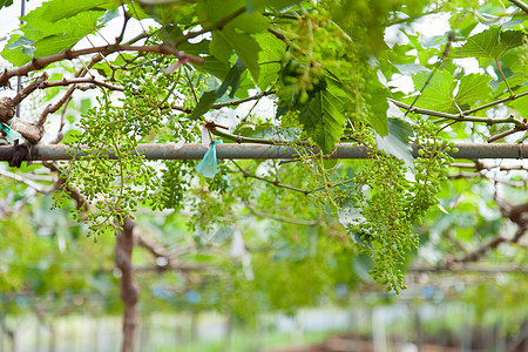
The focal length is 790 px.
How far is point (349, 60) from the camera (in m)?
0.992
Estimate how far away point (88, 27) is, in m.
1.210
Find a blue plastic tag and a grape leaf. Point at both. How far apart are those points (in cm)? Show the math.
Blue plastic tag: pixel (209, 162), depth ~ 129.3 cm
Grape leaf: pixel (325, 116), depth ~ 119.7 cm
Offset across the image ~ 19.5 cm
Depth offset = 129.3 - 119.7 = 9.6 cm
Distance = sqrt(offset across the image**2 + depth offset**2) = sqrt(19.5**2 + 9.6**2) = 21.7 cm
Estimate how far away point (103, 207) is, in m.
1.181
